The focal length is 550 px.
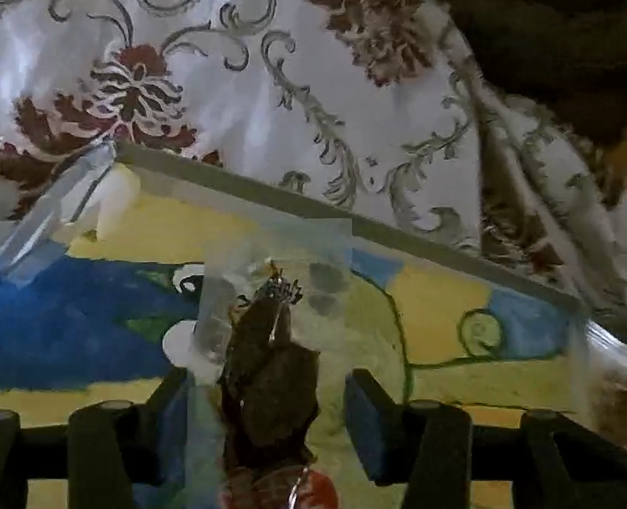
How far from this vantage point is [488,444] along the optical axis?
0.321 ft

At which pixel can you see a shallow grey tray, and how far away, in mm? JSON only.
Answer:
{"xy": [336, 211], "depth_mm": 361}

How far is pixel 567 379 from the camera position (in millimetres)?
343

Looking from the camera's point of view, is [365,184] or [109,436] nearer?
[109,436]

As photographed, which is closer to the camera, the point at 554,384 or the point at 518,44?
the point at 554,384

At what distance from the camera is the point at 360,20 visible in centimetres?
48.4

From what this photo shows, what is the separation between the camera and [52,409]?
21.5 cm

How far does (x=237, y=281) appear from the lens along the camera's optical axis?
32.0cm

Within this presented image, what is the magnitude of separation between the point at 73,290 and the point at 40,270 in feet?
0.07

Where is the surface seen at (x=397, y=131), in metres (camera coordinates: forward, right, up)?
(0.464, 0.074, 0.107)

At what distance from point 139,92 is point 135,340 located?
0.19 meters

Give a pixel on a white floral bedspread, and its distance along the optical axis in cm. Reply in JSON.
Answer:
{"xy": [6, 20], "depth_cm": 31.6}

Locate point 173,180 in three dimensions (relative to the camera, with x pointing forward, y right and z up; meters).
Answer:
(0.345, -0.091, 0.049)

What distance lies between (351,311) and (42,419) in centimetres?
19.0

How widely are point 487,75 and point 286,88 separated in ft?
1.14

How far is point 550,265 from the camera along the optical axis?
43.8cm

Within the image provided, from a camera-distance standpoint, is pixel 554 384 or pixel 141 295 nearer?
pixel 141 295

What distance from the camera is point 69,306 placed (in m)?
0.26

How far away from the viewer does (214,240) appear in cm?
33.6

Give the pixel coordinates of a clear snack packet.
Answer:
[266, 387]
